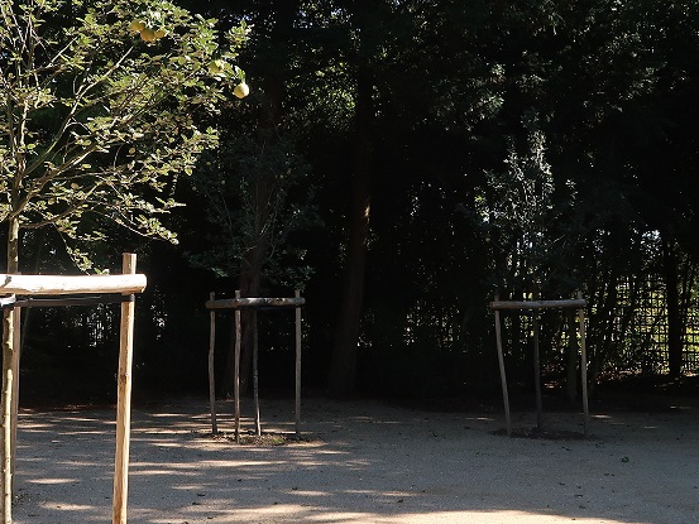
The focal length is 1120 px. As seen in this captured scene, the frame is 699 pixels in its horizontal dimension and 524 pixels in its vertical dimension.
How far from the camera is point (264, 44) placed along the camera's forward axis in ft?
38.2

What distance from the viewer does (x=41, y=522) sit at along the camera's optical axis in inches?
247

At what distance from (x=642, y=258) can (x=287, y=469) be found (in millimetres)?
7222

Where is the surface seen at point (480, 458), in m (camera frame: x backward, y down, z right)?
(-9.19, 1.58, 1.05)

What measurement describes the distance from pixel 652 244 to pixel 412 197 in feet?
10.1

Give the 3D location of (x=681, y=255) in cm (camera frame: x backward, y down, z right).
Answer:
(-1502, -10, 438)

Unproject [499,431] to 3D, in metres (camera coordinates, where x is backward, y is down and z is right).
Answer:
(-11.14, 1.65, 1.46)

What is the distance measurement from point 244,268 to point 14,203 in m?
7.45

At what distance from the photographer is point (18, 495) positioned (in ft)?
22.9

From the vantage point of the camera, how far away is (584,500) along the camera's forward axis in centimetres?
731

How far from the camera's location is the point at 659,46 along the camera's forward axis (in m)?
13.8

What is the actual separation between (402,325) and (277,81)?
3850 mm

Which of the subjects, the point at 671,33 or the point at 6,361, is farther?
the point at 671,33

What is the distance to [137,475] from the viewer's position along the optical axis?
795 cm

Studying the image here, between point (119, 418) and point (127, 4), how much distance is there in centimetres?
200

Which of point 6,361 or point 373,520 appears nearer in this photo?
point 6,361

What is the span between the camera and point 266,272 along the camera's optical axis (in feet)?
39.0

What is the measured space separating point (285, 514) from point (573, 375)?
25.1 ft

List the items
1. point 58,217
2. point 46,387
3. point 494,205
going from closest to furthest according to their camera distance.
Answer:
1. point 58,217
2. point 494,205
3. point 46,387

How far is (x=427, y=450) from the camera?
31.8 ft

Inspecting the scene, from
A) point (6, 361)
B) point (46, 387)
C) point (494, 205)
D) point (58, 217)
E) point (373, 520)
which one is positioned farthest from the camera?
point (46, 387)

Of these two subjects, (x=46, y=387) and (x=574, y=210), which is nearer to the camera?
(x=574, y=210)

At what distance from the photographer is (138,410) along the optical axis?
12601mm
